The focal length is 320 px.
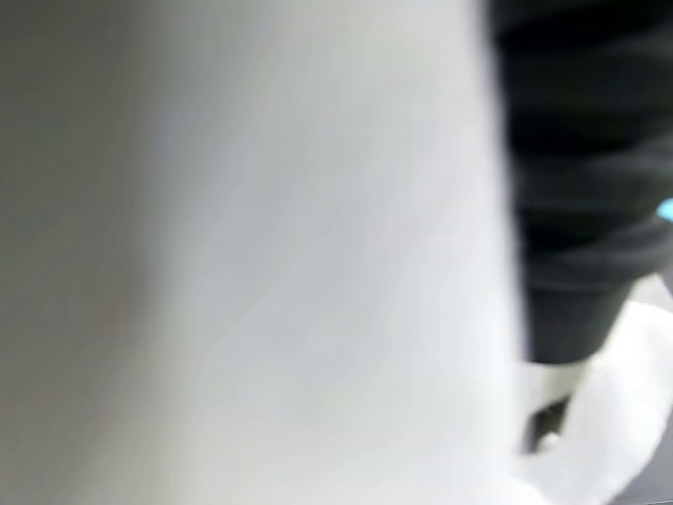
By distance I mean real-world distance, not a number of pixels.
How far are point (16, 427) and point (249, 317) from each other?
4.20 inches

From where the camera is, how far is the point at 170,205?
134mm

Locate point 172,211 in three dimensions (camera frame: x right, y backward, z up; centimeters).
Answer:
(-7.2, -13.4, 2.1)

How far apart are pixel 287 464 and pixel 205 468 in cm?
3.7

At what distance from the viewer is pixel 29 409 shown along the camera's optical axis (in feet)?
0.43

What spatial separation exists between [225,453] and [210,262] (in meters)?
0.09

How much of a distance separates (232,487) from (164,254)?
0.11 metres

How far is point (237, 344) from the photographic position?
0.14 metres

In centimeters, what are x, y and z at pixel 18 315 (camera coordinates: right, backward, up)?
(-13.2, -12.8, -2.1)

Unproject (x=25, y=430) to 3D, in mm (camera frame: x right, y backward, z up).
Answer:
(-136, -133, -72)

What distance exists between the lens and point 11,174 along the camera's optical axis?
12.0 cm

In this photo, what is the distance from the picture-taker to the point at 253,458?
0.482ft

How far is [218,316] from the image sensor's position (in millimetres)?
141

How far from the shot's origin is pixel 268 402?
5.75 inches

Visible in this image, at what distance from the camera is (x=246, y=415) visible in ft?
0.48

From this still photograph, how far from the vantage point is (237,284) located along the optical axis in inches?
5.44
